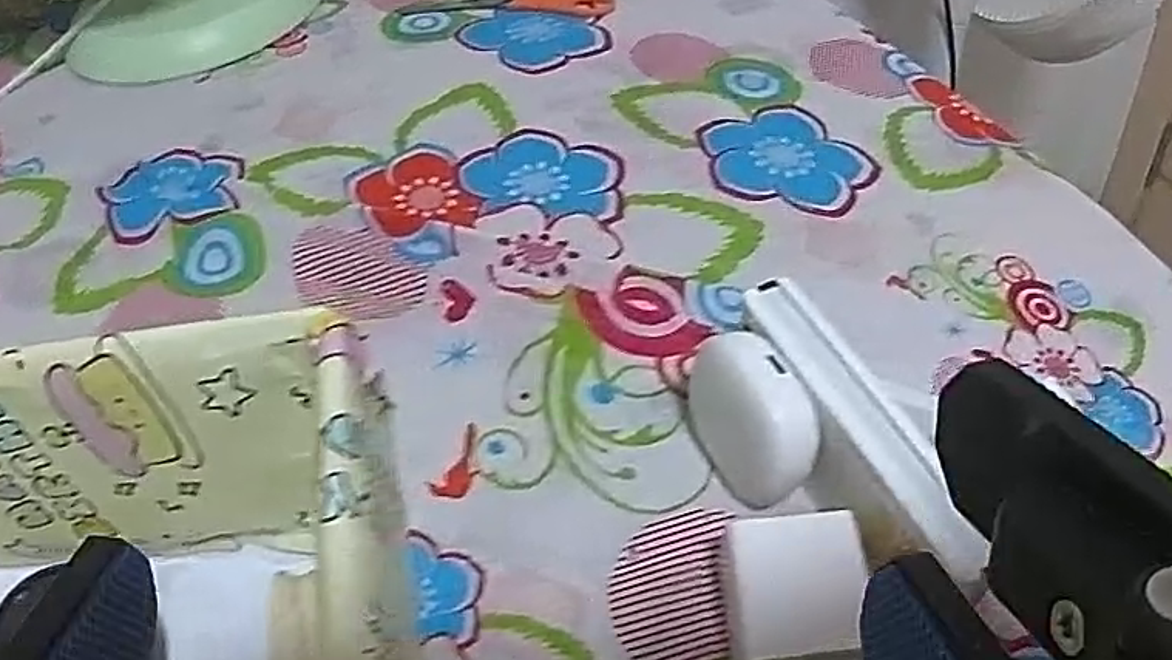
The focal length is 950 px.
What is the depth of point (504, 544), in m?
0.285
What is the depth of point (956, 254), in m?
0.364
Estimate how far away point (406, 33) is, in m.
0.530
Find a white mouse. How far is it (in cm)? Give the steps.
Pixel: (752, 418)
Edge pixels: (705, 344), (799, 487)
Apparent span = sqrt((799 - 705)^2 + (487 - 344)^2) = 171 px
Physical span: about 5.3 cm
Distance = focal length * physical span / apparent span = 950 * 5.3 / 171 = 29.4 cm
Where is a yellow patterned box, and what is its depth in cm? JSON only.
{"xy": [186, 438], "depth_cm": 23.8}
